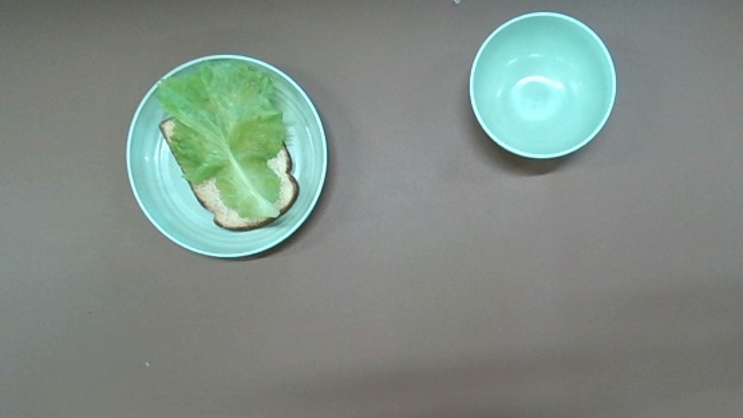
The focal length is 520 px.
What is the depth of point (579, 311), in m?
0.536
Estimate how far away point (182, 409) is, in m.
0.544
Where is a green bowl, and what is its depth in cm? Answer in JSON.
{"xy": [542, 74], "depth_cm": 51.2}
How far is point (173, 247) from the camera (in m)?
0.539
